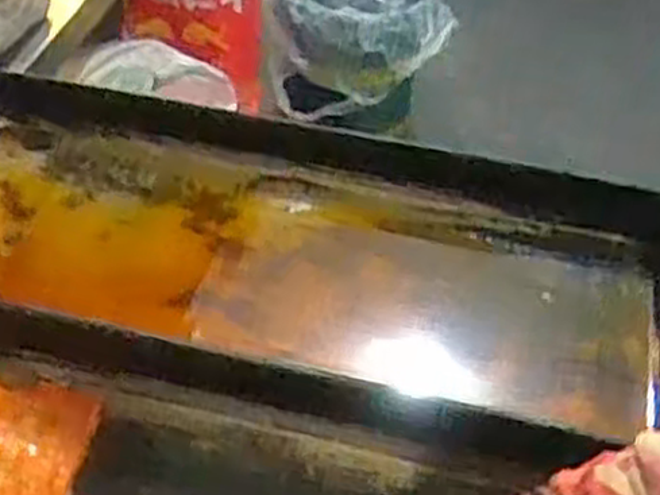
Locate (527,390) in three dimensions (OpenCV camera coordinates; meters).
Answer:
(0.137, 0.099, 0.707)

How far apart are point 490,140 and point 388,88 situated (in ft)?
1.133

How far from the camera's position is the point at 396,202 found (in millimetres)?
834

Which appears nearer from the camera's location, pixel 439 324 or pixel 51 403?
pixel 51 403

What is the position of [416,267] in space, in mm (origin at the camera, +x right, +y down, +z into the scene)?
(68, 16, 805)

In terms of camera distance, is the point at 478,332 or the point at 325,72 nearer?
the point at 478,332

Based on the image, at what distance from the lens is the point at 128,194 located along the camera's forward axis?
820mm

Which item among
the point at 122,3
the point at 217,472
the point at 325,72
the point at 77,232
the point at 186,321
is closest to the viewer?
the point at 217,472

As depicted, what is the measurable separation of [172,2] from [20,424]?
4.120 ft

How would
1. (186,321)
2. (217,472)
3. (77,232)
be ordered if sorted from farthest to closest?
(77,232), (186,321), (217,472)

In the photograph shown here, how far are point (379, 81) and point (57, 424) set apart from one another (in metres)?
1.464

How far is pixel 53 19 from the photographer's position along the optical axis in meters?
1.117

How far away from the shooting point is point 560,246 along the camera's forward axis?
0.807 metres

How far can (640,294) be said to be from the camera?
0.771 meters

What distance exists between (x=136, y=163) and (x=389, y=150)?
0.687 ft

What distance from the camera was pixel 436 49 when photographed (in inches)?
76.62

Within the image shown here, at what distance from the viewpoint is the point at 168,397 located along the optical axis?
1.929ft

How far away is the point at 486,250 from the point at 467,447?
0.914ft

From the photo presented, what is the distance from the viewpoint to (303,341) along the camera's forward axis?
713mm

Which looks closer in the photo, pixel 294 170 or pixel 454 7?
pixel 294 170

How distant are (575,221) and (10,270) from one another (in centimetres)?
43.5

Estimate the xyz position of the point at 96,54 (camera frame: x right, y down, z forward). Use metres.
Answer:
(-0.381, -0.315, 1.656)

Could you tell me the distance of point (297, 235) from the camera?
0.812 m
